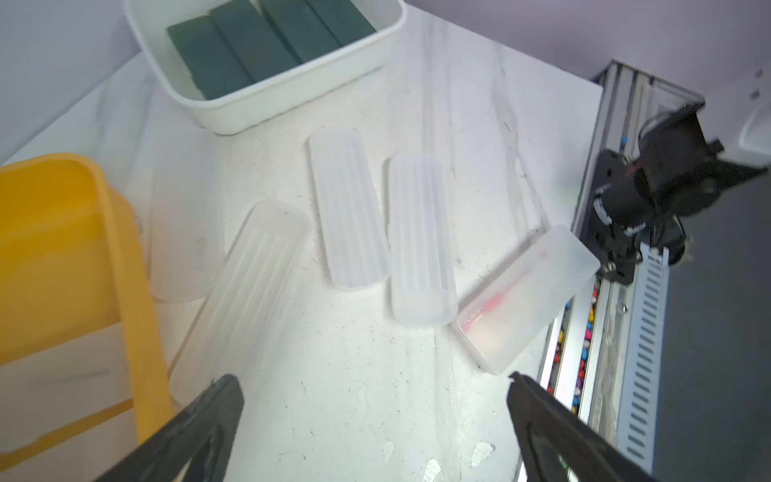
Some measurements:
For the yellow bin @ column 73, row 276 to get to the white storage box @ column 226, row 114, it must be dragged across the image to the right.
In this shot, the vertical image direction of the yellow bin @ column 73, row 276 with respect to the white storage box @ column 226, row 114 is down.
